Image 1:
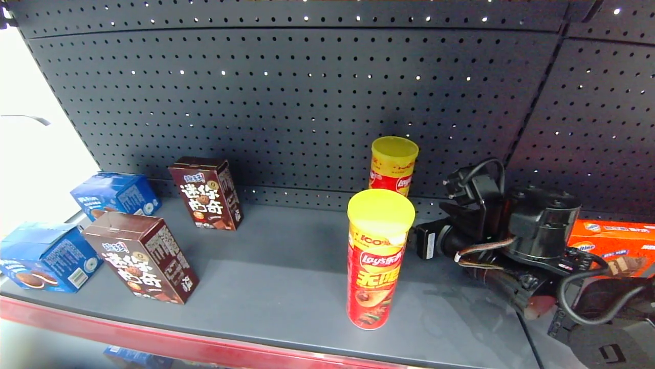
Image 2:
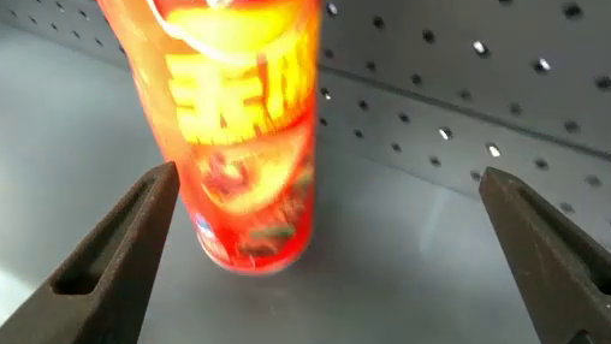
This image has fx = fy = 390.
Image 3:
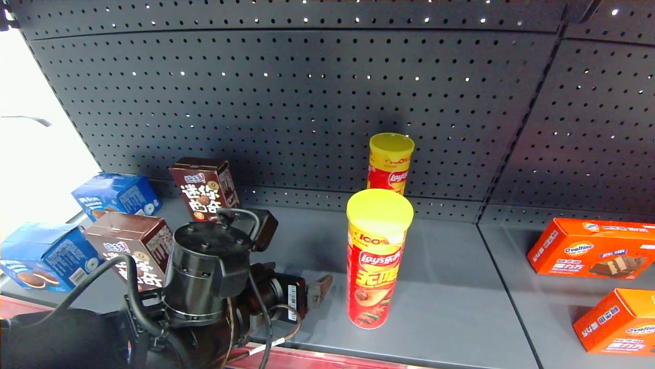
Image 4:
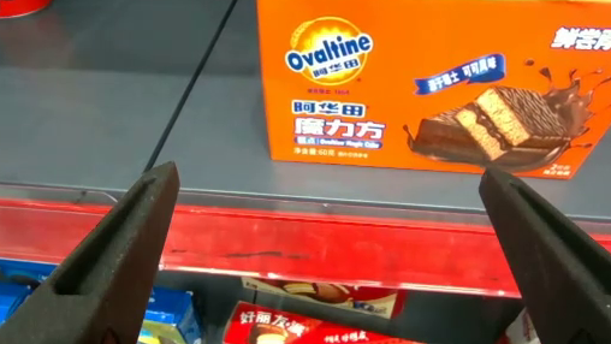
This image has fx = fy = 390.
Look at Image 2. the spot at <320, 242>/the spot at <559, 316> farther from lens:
The spot at <320, 242>
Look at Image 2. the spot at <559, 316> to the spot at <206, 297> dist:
18 cm
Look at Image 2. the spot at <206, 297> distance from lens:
22 cm
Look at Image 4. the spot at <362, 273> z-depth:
22 cm
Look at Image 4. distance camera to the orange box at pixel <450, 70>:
19 cm
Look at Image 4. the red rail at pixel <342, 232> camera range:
21 cm
